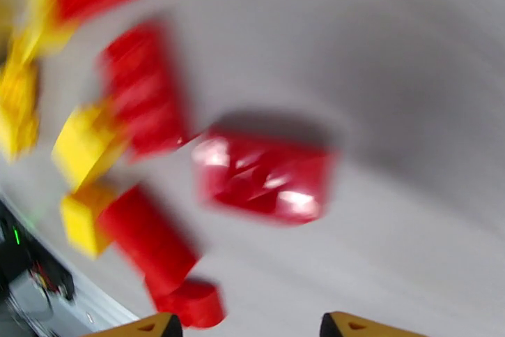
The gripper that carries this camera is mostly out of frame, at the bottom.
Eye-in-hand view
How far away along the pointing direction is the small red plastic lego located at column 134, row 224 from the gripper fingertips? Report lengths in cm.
7.2 cm.
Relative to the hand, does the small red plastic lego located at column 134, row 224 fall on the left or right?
Left.
